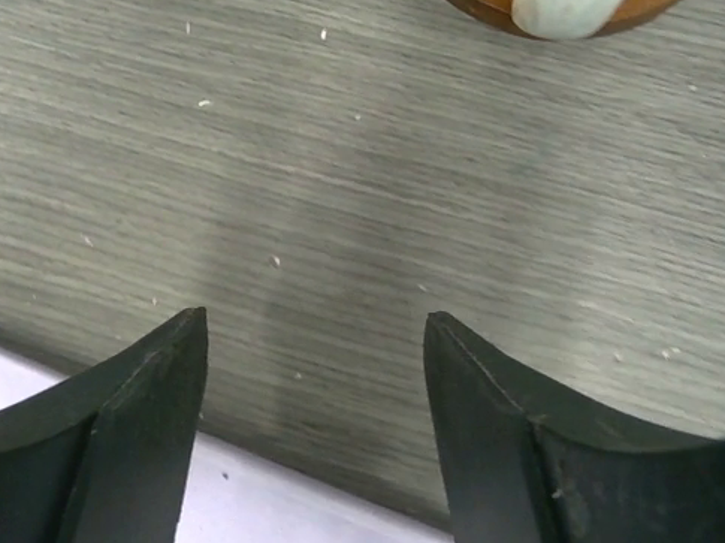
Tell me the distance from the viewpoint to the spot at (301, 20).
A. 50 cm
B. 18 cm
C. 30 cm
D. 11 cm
B. 18 cm
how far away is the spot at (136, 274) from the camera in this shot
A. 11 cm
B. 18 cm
B. 18 cm
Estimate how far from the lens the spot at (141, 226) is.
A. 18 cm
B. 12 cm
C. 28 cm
A. 18 cm
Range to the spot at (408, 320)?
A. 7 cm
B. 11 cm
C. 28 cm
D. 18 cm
D. 18 cm
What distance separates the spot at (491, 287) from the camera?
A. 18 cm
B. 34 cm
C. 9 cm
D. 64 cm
A. 18 cm
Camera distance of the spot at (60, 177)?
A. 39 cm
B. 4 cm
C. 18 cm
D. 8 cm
C. 18 cm
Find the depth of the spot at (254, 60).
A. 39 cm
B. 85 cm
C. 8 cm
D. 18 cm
D. 18 cm
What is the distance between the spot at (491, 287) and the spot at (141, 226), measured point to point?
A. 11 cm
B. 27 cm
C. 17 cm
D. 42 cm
A. 11 cm
